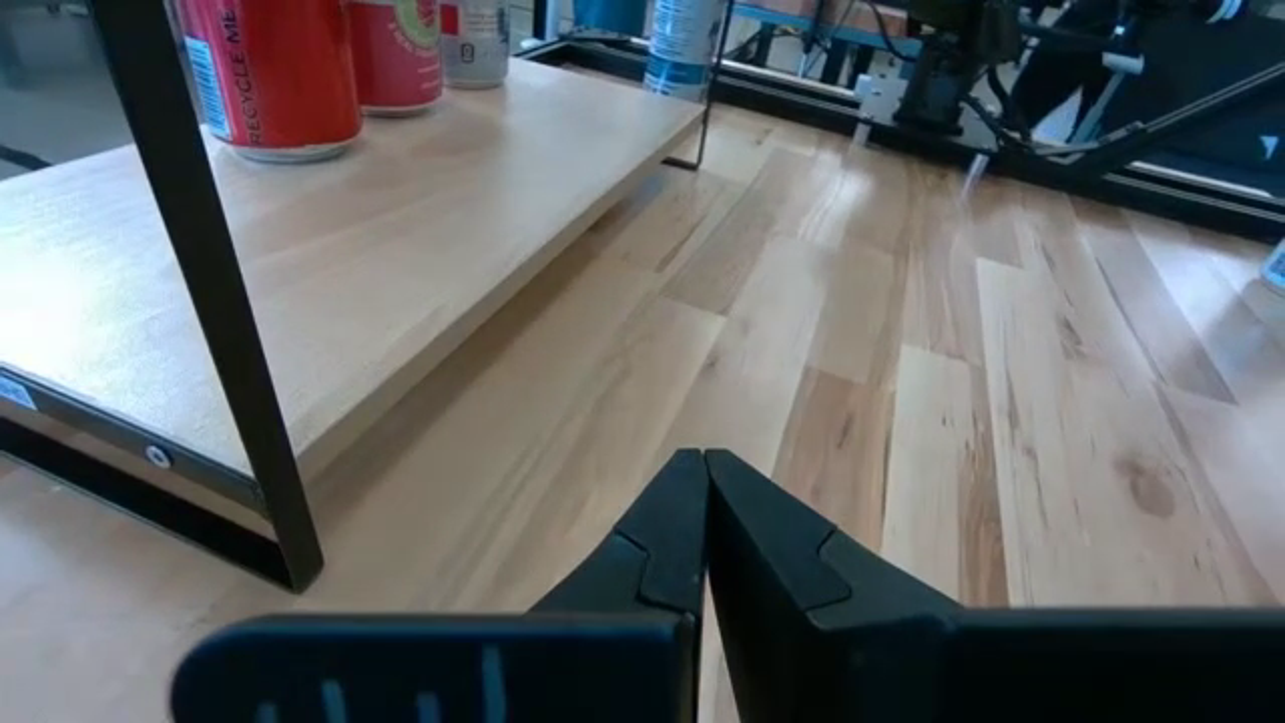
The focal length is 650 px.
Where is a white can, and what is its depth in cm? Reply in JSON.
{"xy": [675, 61], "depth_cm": 55.3}
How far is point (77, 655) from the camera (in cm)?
16.3
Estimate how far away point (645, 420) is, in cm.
26.4
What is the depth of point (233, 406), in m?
0.139
